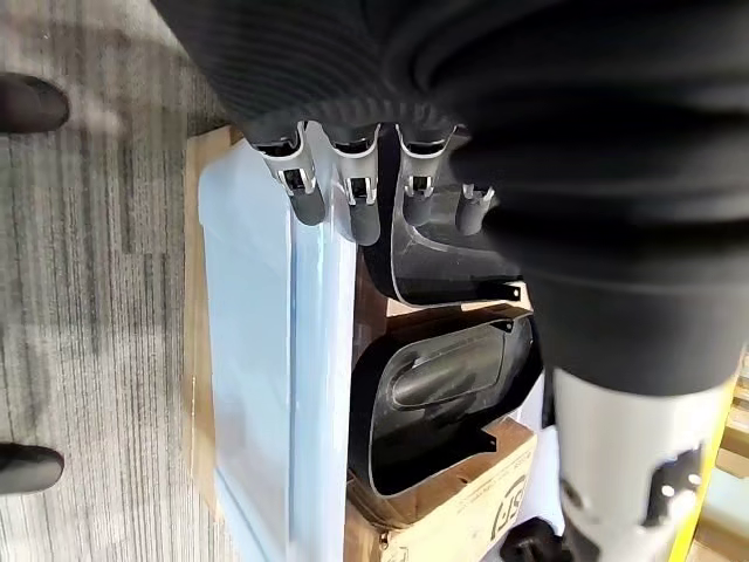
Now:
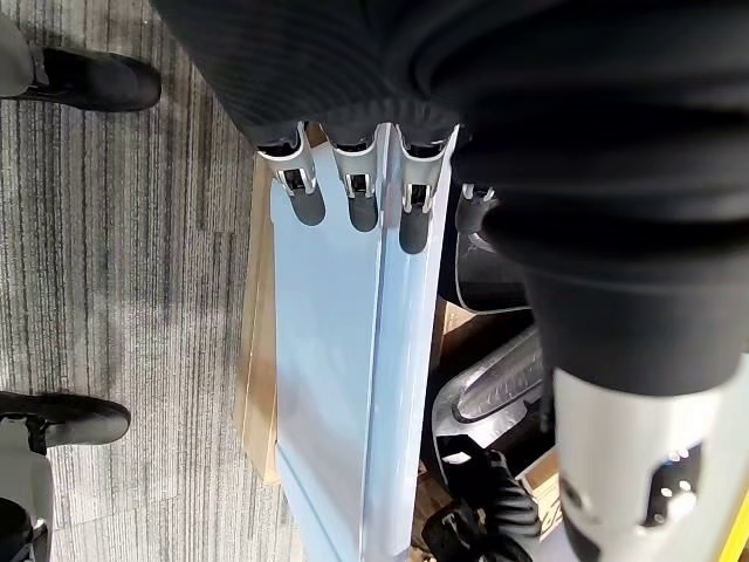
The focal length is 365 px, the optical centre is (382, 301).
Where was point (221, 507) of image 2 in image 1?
[177, 545]
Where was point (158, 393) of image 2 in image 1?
[94, 432]
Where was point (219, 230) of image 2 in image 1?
[149, 251]
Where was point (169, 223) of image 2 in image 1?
[90, 248]
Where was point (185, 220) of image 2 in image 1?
[109, 244]
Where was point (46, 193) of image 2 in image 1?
out of view
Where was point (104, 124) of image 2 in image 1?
[9, 147]
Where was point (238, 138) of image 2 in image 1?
[163, 153]
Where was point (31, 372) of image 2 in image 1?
out of view
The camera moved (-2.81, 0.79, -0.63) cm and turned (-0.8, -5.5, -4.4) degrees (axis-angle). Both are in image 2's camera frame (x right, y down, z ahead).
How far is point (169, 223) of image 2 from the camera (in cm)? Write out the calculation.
Same point in image 1: (90, 248)
Lens distortion: small
Without the rotation = (90, 248) rotated by (0.8, 5.5, 4.4) degrees = (148, 227)
Shift in x = 148 - 169 = -21 px
Pixels from centre = 148 - 382 = -234 px
Depth = (focal length × move right - pixels from centre × move ahead) / shift = (365 × (-2.81) - (-234) × (-0.63)) / (-21) = (-1025.65 - 147.42) / (-21) = -1173.07 / (-21) = 55.9 cm
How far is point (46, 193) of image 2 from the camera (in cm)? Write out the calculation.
Same point in image 1: out of view, so can't triangulate
Estimated depth ≈ 48.5 cm
